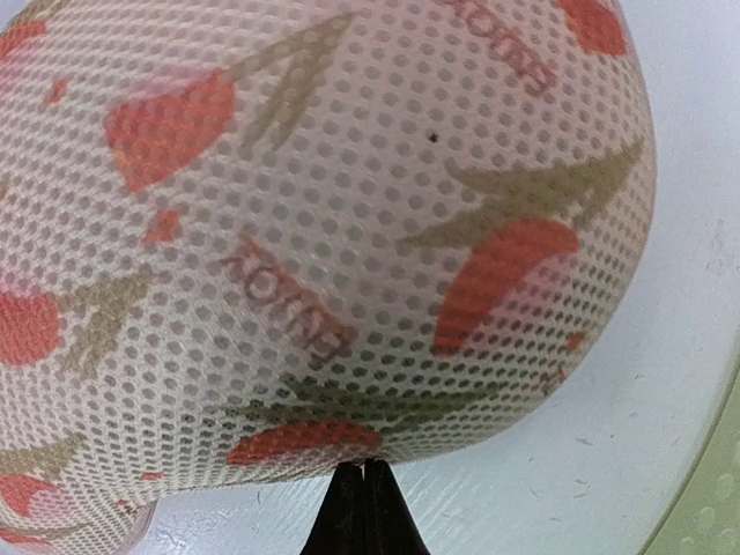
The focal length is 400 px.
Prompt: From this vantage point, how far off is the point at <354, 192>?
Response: approximately 7.3cm

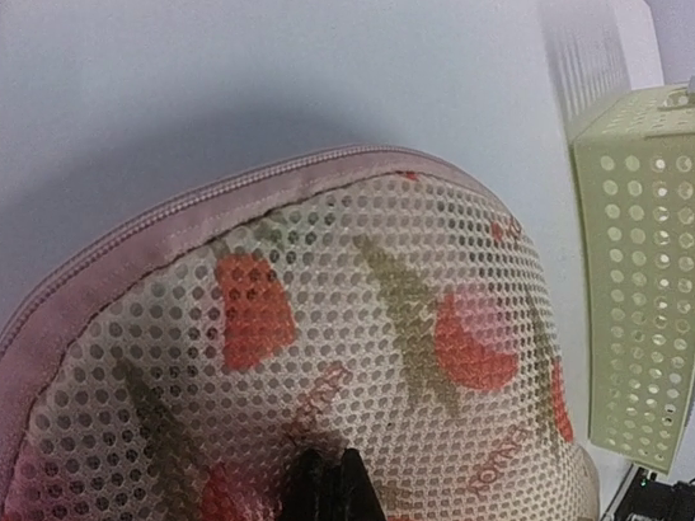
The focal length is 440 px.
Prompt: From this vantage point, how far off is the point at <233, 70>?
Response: approximately 9.9cm

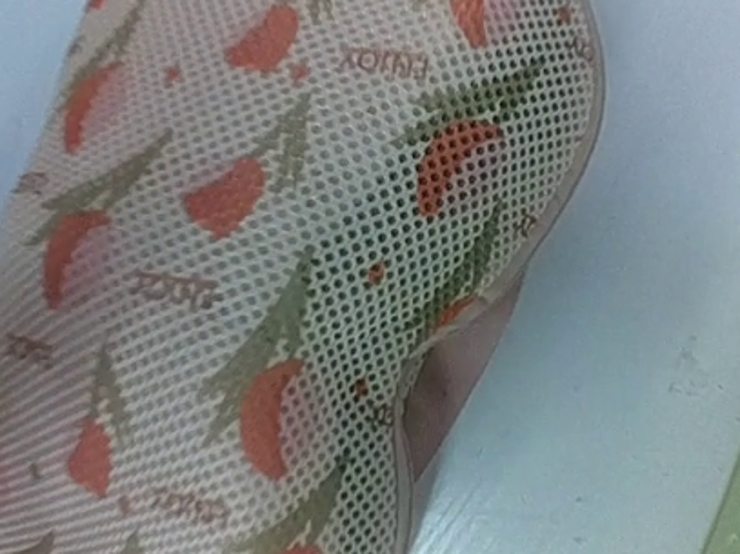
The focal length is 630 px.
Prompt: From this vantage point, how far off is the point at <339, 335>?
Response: approximately 15.4cm

